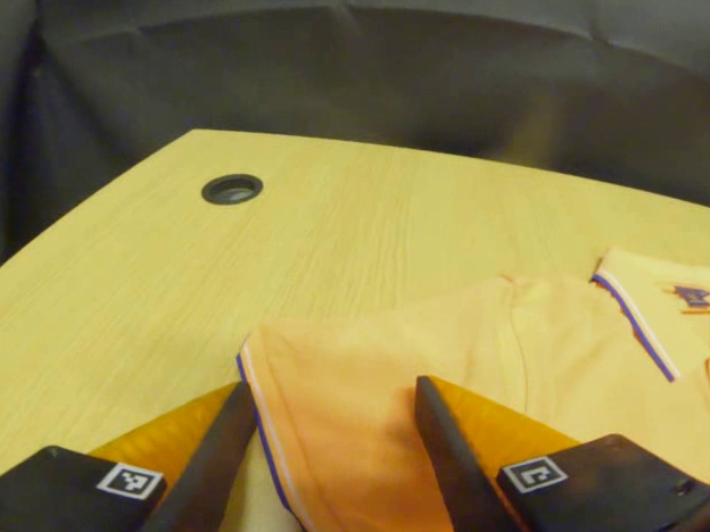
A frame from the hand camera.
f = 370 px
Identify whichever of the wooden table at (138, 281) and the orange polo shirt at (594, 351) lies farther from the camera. wooden table
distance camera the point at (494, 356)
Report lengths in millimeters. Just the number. 183
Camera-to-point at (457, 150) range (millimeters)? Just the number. 428
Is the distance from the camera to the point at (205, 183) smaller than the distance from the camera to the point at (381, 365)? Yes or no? No.
